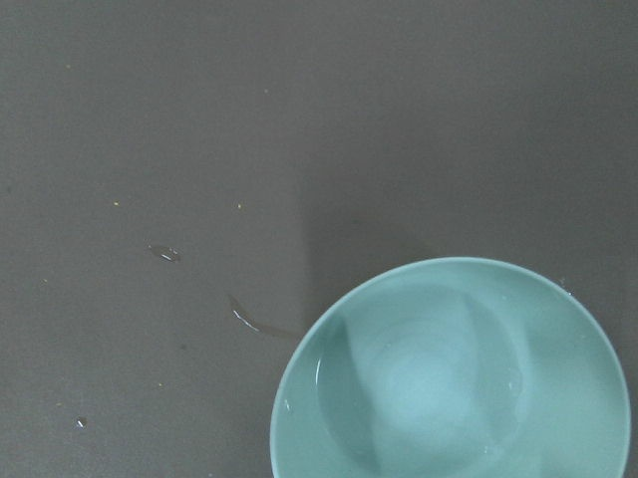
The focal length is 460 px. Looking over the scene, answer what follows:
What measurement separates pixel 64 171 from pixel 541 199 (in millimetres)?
202

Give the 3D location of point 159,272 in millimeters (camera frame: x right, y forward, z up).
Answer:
(-68, 196, -13)

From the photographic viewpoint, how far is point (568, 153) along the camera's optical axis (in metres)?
0.200

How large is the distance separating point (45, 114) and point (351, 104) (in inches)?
4.95

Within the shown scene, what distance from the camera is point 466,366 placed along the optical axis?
20.2 centimetres

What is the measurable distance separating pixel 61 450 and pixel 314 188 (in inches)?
6.22

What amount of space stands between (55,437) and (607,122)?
27.5 cm

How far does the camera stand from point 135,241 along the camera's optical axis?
0.194m

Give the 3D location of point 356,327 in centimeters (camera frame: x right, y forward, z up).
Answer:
(1.6, 19.7, -3.7)

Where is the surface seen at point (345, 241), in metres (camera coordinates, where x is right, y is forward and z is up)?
(0.011, 0.198, 0.000)

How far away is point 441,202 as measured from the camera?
199mm

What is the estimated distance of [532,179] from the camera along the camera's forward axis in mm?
200

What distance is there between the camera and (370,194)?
0.647 ft

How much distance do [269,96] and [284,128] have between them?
1.5cm

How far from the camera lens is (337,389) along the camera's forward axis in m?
0.198

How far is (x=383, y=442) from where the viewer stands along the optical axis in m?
0.202

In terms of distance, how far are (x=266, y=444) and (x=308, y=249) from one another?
8.9cm

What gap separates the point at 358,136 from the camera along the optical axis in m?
0.195
